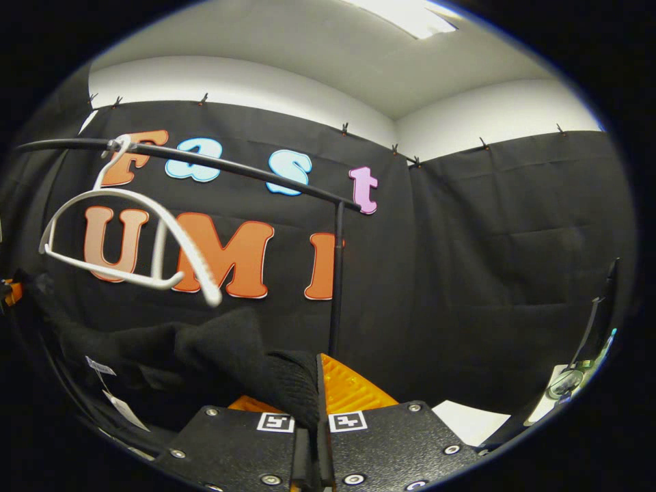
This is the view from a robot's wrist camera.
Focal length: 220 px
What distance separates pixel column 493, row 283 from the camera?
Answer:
86.8 cm
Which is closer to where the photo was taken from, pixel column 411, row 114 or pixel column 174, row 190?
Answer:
pixel column 174, row 190
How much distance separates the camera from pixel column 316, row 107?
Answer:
184.4 cm
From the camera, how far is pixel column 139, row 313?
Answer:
55.2 cm
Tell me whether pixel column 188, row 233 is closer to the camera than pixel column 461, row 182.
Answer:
yes
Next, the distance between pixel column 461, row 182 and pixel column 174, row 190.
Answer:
149.9 cm
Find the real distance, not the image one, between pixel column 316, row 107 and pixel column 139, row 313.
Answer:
239.3 cm
